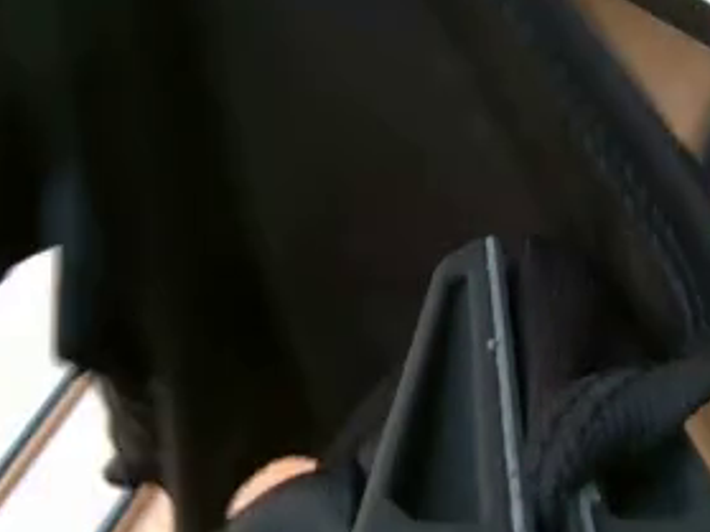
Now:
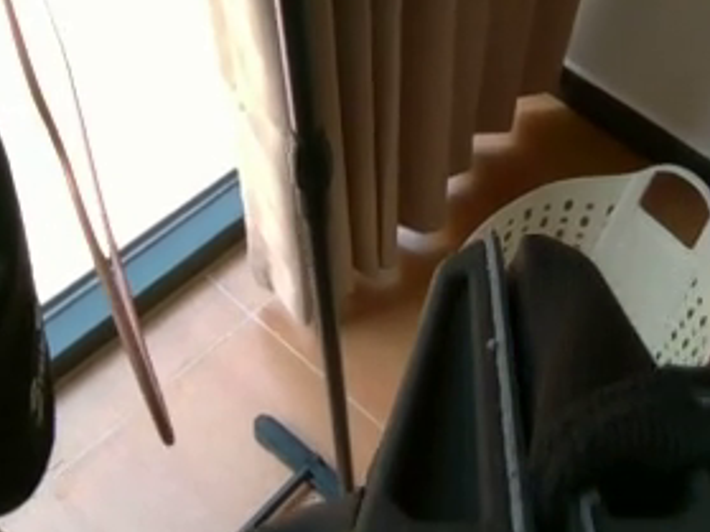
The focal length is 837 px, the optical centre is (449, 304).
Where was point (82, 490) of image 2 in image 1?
out of view
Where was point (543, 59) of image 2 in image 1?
out of view
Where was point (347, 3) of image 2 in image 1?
out of view
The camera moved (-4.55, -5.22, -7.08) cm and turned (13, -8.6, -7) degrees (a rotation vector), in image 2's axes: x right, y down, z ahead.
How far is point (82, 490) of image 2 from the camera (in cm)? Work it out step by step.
Same point in image 1: out of view, so can't triangulate
Depth: about 128.9 cm
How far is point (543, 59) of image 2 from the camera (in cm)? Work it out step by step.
Same point in image 1: out of view, so can't triangulate
Depth: about 165.9 cm
